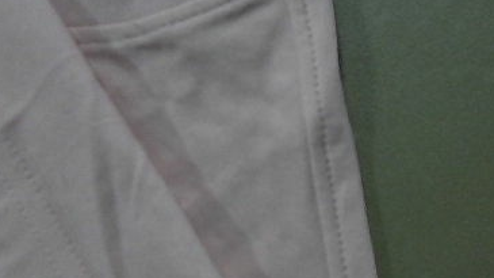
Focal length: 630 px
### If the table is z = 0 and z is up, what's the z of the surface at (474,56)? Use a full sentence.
Measured up from the table, the surface at (474,56) is at 0.0 centimeters.

